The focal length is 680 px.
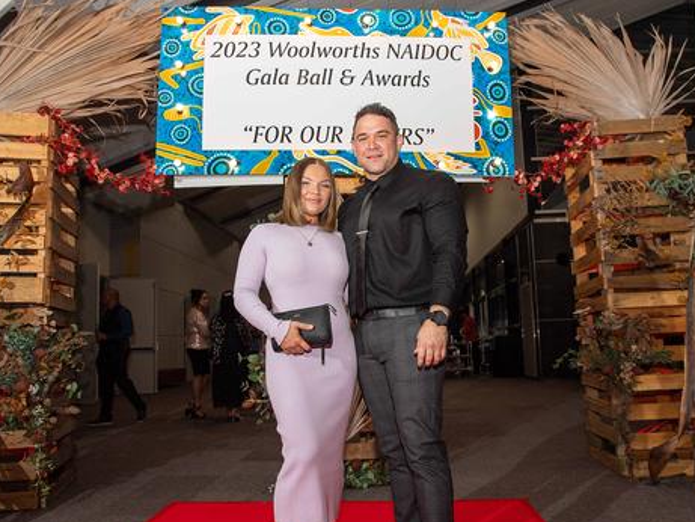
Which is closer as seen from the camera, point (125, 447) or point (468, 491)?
point (468, 491)

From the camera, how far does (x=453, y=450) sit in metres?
4.71

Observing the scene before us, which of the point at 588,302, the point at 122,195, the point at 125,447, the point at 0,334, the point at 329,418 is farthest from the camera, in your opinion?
the point at 122,195

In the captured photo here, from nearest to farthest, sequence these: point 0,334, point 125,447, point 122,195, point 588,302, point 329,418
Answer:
point 329,418, point 0,334, point 588,302, point 125,447, point 122,195

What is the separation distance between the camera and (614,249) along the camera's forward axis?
11.9 ft

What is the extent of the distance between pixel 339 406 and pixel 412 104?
2253 millimetres

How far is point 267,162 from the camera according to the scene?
374 cm

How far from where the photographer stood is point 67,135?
3521 millimetres

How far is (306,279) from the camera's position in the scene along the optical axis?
6.84ft

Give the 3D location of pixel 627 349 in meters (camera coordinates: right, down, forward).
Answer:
(1.46, 0.46, 3.52)

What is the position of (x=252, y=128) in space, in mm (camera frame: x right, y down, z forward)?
(-524, -729, 3768)

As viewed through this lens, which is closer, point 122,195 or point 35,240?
point 35,240

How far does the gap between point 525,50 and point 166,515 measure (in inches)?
126

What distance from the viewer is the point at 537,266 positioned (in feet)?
38.4

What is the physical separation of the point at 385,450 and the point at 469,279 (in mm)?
18516

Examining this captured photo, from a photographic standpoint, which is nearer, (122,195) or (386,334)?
(386,334)

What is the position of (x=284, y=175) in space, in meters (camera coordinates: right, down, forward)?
(-0.35, -0.47, 3.78)

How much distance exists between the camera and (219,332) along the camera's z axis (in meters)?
7.10

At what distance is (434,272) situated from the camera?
203cm

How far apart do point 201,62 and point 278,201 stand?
548 inches

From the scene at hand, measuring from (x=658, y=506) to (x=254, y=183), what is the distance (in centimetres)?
257

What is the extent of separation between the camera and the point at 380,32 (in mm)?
3904

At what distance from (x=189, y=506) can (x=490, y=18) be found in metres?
3.16
